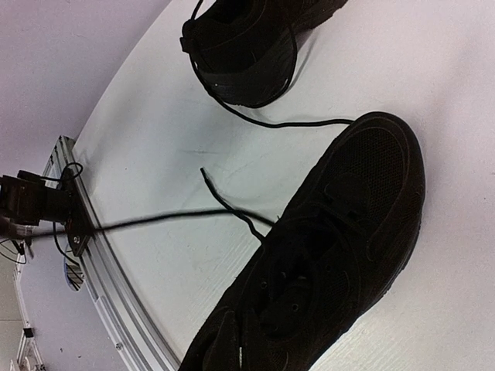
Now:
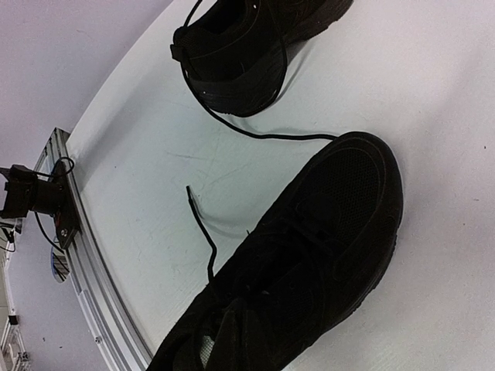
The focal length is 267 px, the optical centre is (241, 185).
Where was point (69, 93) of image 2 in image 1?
[73, 100]
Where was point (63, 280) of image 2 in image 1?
[77, 290]
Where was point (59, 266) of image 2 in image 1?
[73, 276]
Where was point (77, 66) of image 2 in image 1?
[79, 72]
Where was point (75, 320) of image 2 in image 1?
[93, 328]
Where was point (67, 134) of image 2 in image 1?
[73, 140]
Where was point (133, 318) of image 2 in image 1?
[154, 321]
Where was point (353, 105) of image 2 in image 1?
[365, 89]
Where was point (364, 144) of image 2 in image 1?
[386, 122]
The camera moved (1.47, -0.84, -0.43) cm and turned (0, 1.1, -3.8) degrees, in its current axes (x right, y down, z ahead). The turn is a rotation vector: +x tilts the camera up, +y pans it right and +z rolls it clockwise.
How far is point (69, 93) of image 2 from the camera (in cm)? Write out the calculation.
Same point in image 1: (73, 100)
Lens distortion: too large to triangulate
Depth ≈ 48.9 cm
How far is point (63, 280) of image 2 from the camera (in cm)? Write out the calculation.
Same point in image 1: (77, 290)
Lens distortion: too large to triangulate
Depth ≈ 39.6 cm
